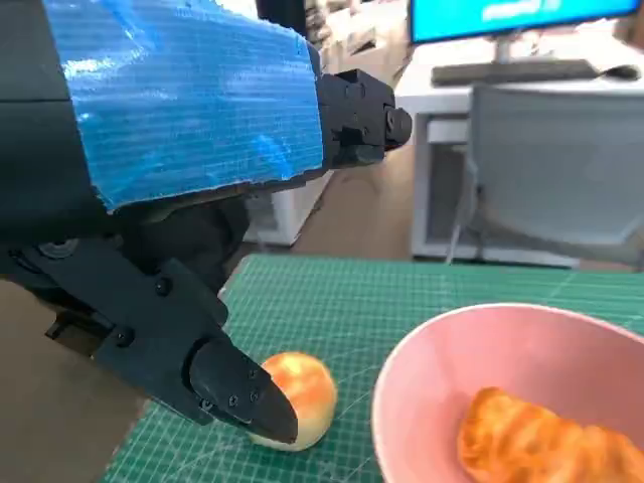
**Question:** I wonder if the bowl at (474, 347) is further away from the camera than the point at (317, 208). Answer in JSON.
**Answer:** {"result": false}

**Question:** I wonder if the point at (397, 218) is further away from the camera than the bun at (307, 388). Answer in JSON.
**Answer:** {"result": true}

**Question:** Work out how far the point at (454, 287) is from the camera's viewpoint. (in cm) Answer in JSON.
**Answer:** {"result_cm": 45.1}

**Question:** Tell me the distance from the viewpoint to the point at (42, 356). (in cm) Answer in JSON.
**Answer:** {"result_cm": 132.9}

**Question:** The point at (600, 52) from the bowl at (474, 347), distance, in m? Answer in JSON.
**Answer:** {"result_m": 1.243}

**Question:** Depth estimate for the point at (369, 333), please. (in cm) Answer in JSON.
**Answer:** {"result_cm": 40.2}

